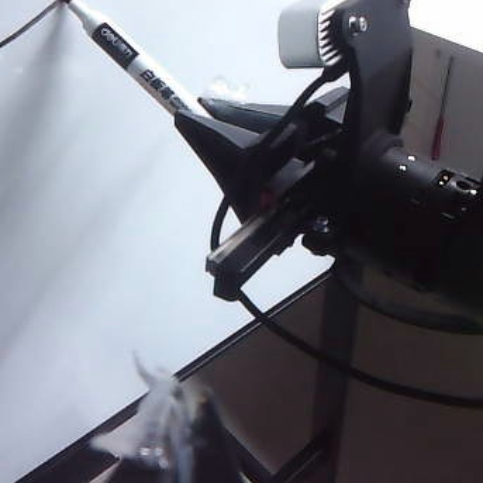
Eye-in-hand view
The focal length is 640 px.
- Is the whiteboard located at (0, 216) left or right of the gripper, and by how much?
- 14.6 cm to the left
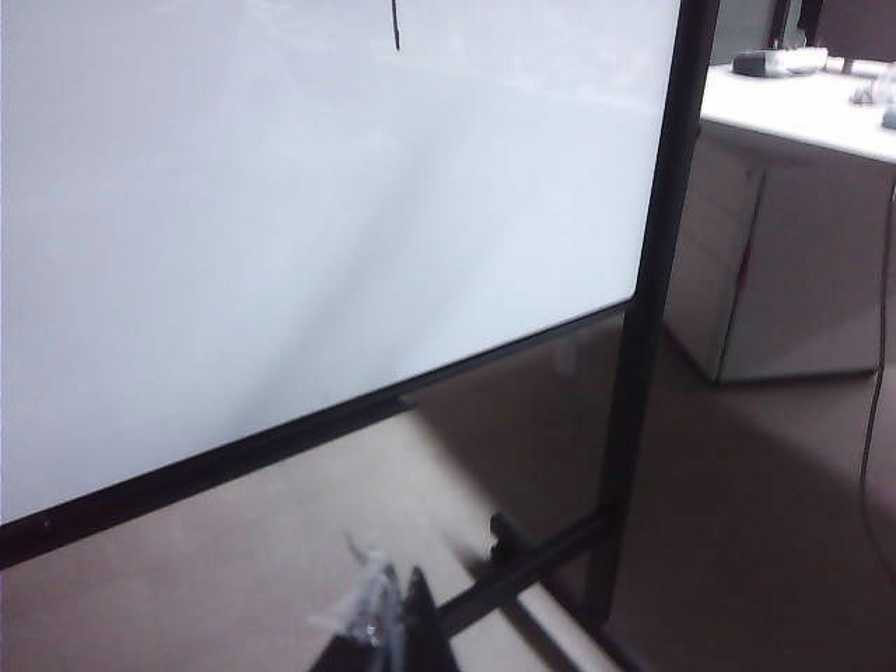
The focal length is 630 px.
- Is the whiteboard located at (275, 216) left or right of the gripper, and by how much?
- 12.1 cm to the left
